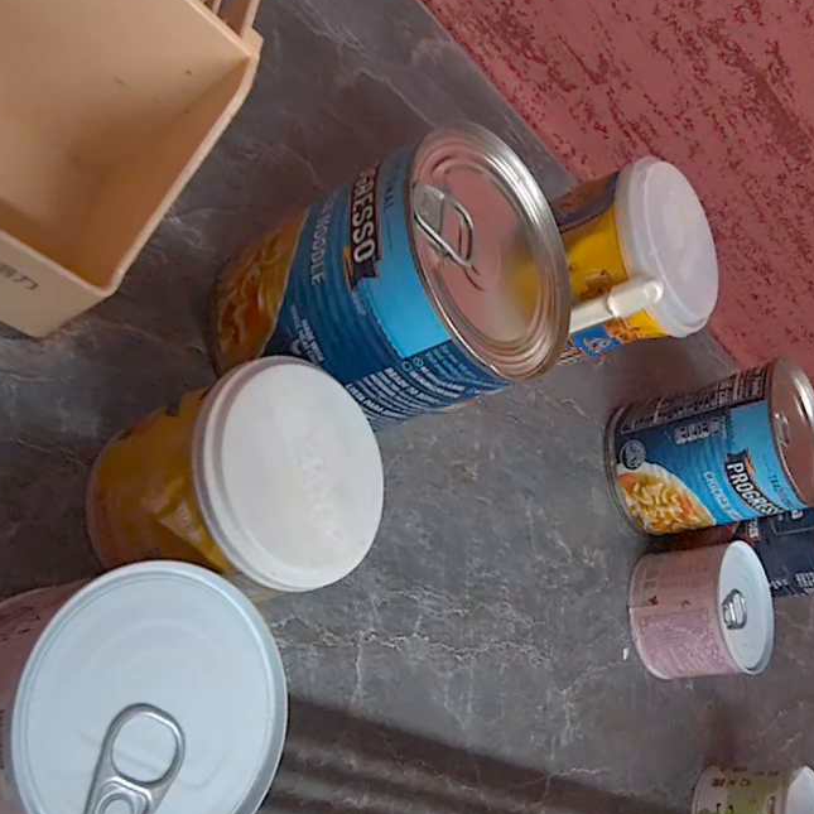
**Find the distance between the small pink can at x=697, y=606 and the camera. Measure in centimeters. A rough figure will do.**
50 cm.

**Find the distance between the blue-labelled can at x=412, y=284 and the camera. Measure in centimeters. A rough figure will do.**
26 cm.

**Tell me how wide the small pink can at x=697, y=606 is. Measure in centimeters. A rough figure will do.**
9 cm.

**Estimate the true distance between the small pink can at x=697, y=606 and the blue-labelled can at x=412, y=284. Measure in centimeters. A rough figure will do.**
31 cm.

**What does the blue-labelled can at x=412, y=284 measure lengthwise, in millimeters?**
135 mm.

